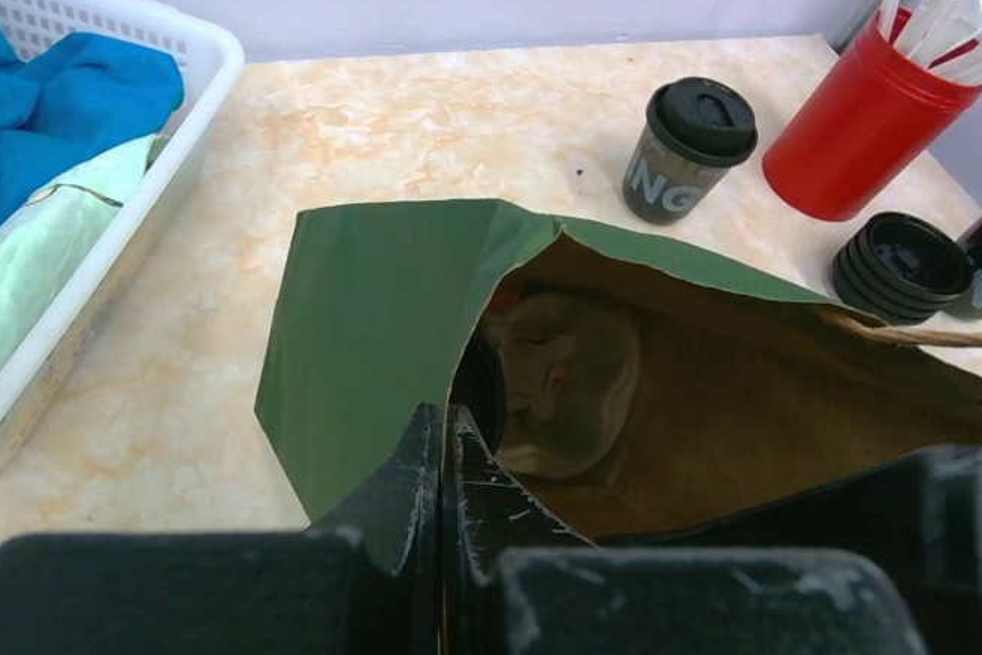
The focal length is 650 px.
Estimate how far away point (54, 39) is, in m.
0.468
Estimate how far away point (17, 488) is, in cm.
36.7
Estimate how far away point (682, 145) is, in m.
0.485
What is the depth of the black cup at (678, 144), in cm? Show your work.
Actual size ≈ 8.1 cm
Edges: (646, 110), (715, 184)
Size in pixels = √((715 - 646)² + (184 - 110)²) = 101 px
Depth = focal length · actual size / size in pixels = 650 · 8.1 / 101 = 52.1 cm
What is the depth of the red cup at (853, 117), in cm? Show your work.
Actual size ≈ 9.9 cm
Edges: (817, 89), (909, 161)
Size in pixels = √((909 - 817)² + (161 - 89)²) = 117 px
Depth = focal length · actual size / size in pixels = 650 · 9.9 / 117 = 55.0 cm
